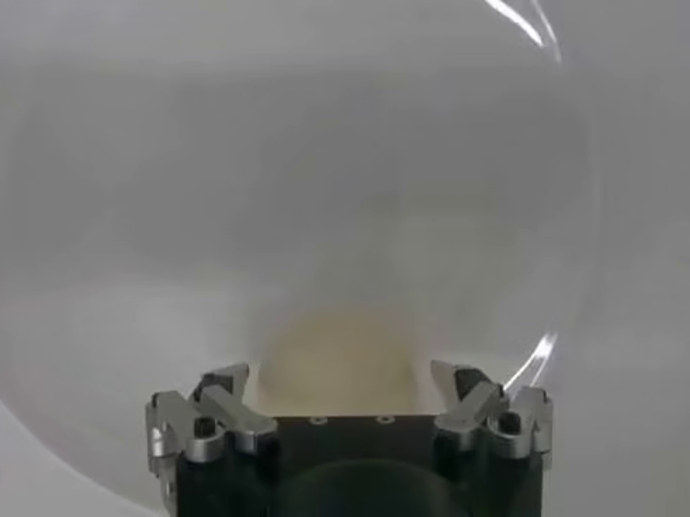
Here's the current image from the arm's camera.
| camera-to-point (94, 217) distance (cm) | 21 |
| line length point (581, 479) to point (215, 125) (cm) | 25 |
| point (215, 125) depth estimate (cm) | 22 |
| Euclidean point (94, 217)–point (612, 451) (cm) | 28 |
